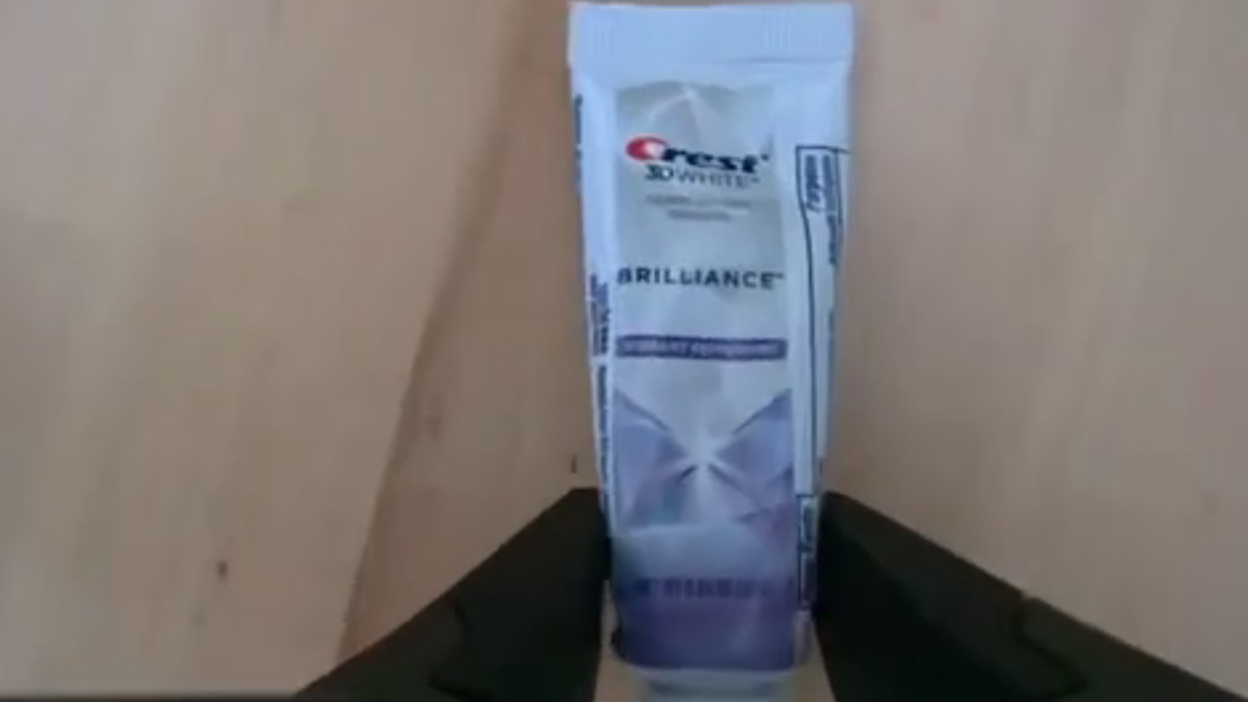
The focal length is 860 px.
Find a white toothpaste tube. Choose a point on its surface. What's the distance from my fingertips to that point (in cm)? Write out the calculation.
Where the fingertips would meet: at (712, 536), depth: about 11.0 cm
White toothpaste tube: at (711, 323), depth: about 9.3 cm
Ahead = object depth - fingertip depth = 9.3 - 11.0 = -1.7 cm
Right of the fingertips: about -0.2 cm
Down from the fingertips: about -2.6 cm
Straight-line distance = sqrt(ahead^2 + right^2 + down^2) = sqrt((-1.7)^2 + (-0.2)^2 + (-2.6)^2) = 3.1 cm
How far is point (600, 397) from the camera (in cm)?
9.5
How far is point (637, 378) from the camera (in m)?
0.093
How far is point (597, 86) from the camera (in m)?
0.096
